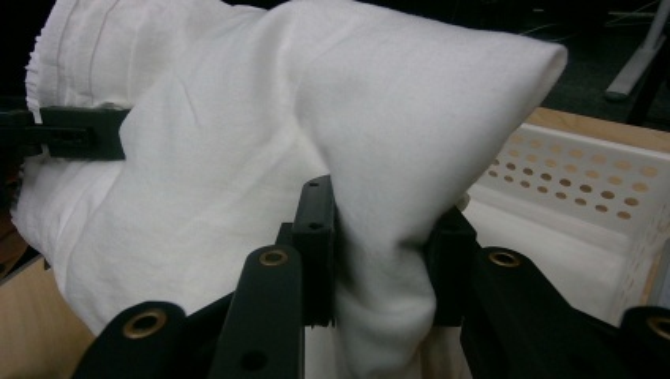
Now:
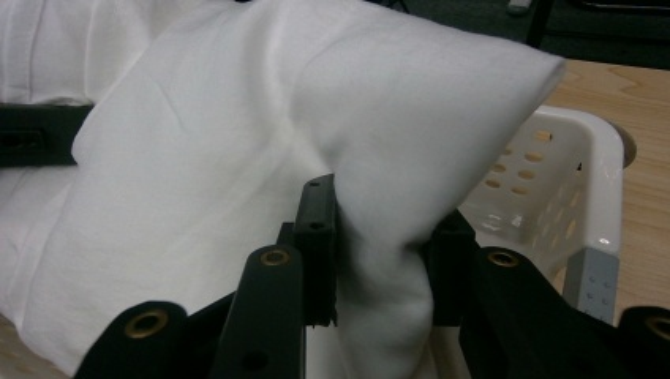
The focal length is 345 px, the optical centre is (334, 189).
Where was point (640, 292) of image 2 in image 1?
out of view
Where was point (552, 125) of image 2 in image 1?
[654, 163]
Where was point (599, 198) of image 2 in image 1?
out of view
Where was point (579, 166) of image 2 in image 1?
out of view
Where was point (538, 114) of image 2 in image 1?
[646, 155]
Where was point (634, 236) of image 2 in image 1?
out of view
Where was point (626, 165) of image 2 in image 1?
out of view
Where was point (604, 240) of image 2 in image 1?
out of view
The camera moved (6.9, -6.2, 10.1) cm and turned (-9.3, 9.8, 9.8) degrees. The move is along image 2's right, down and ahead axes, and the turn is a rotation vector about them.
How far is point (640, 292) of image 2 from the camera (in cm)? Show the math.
Match in image 1: out of view, so can't triangulate
Estimated depth ~ 18.1 cm
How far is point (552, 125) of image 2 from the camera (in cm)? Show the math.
Match in image 1: (654, 163)
Lens distortion: small
With the camera's turn undone = (654, 163) rotated by (9.3, -9.8, -9.8) degrees = (555, 68)
Shift in y = 68 - 125 = -57 px
Pixels from centre = 68 - 189 = -121 px
Depth = (focal length * move down - pixels from centre * move ahead) / shift = (345 * (-6.2) - (-121) * 10.1) / (-57) = (-2139 - (-1222.1)) / (-57) = -916.9 / (-57) = 16.1 cm
